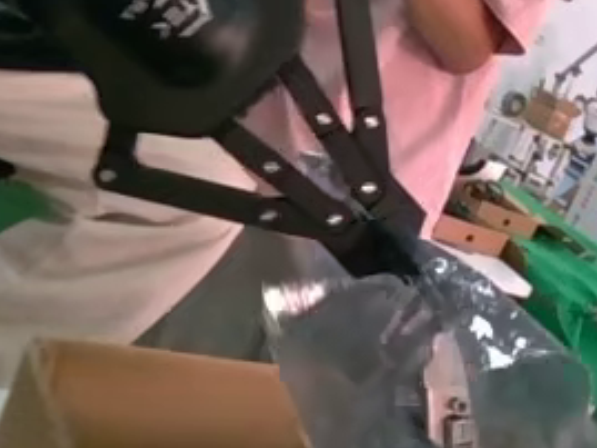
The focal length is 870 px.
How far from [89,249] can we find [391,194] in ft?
2.65

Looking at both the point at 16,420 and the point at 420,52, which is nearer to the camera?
the point at 16,420

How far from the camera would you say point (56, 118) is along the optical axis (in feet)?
3.30

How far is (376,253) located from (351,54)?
68 millimetres

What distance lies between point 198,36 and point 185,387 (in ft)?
0.94

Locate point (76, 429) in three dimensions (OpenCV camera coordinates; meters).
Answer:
(-0.121, 0.115, 0.505)

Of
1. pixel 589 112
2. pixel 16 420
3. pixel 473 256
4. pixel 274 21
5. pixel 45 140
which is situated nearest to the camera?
pixel 274 21

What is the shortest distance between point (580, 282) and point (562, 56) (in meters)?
5.40

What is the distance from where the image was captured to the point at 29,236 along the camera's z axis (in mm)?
1085

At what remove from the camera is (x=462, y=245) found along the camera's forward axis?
1.70m

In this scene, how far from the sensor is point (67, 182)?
3.443 ft

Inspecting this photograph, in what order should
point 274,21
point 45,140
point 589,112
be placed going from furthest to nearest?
point 589,112 > point 45,140 > point 274,21

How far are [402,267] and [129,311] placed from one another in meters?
0.85

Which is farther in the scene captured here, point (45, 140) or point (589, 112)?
point (589, 112)

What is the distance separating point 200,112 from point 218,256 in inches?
33.40

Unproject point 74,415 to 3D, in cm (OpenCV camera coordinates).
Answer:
(-12.1, 10.6, 50.2)

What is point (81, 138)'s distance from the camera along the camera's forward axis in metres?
1.02

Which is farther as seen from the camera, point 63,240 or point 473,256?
point 473,256

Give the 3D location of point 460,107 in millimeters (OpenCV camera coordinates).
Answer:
(213, -153, 1137)

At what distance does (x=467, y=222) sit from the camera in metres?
1.73

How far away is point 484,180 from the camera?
214.9 centimetres

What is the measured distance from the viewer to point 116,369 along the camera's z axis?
502 millimetres

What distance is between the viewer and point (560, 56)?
6764 mm
